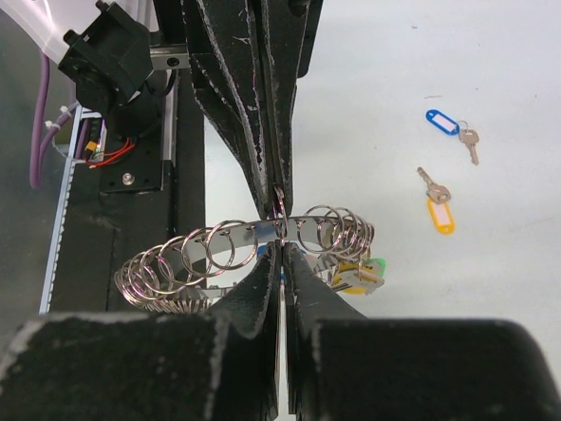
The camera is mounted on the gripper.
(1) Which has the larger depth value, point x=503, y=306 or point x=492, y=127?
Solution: Point x=492, y=127.
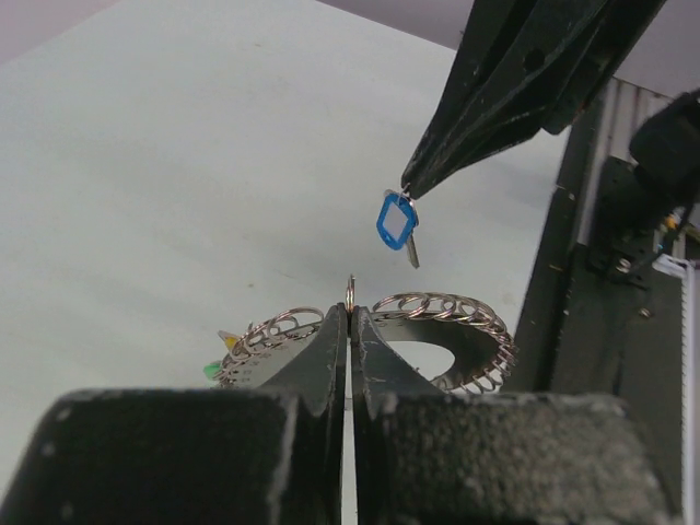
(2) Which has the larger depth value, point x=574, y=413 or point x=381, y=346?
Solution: Point x=381, y=346.
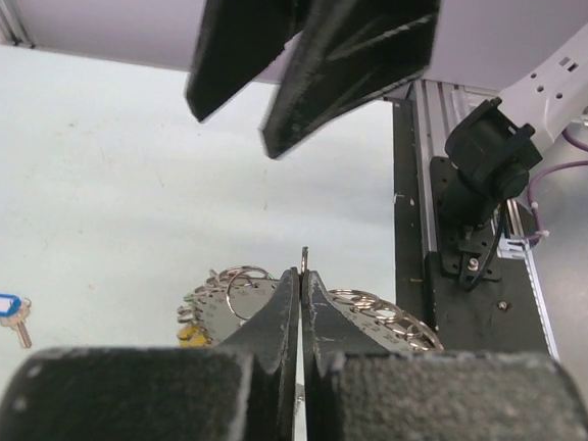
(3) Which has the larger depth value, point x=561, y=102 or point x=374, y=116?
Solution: Point x=374, y=116.
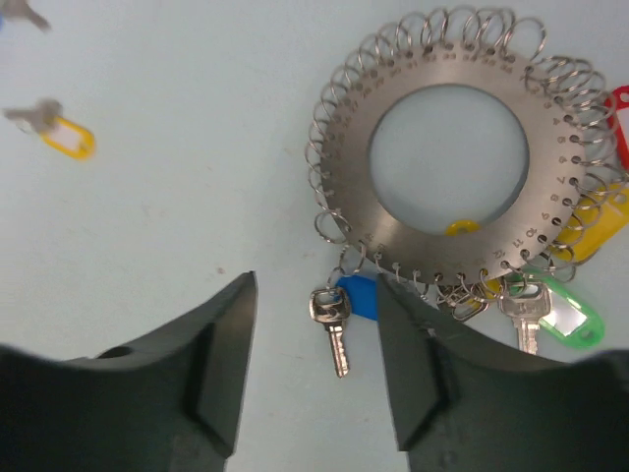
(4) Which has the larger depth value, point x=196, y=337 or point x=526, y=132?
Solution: Point x=526, y=132.
